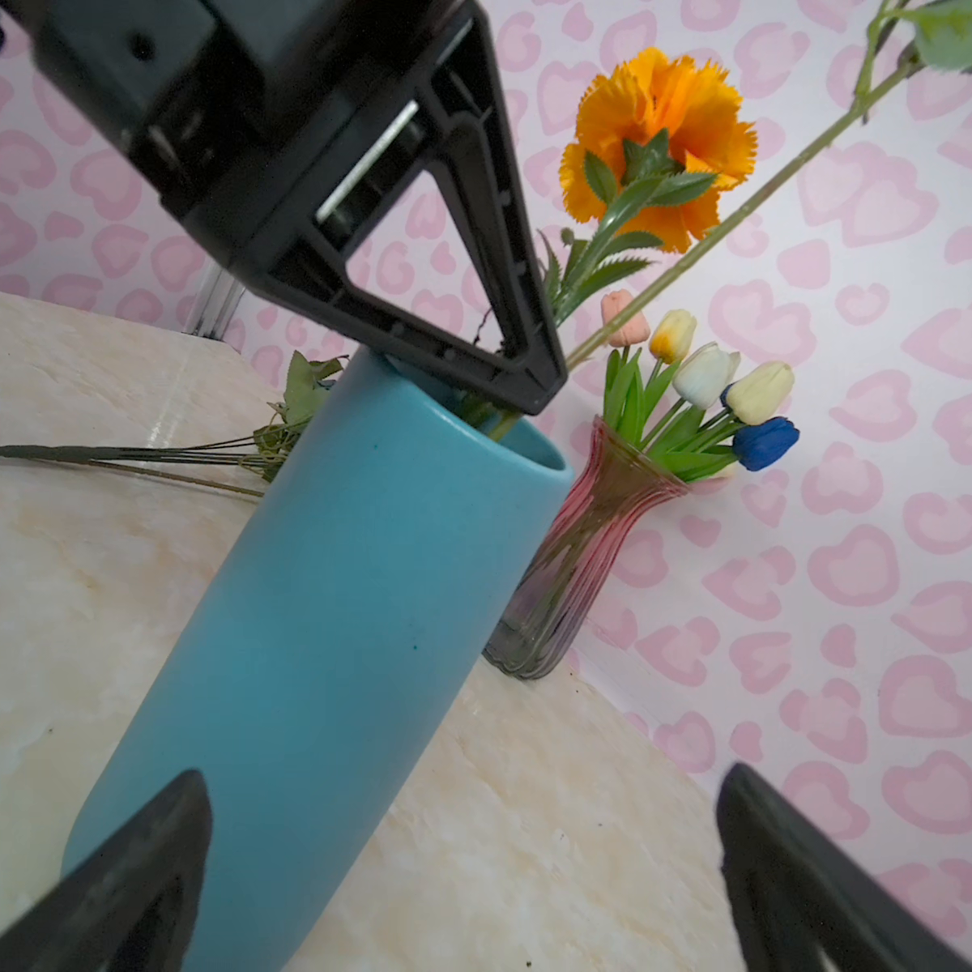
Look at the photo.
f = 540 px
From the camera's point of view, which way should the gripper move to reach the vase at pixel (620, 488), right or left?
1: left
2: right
2: right
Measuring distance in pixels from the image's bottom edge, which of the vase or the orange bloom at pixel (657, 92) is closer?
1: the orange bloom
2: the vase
2: the vase
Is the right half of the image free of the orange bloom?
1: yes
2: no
2: no
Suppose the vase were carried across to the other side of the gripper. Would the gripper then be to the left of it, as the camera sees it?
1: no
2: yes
1: no
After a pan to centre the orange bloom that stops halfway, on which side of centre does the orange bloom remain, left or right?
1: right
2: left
1: right
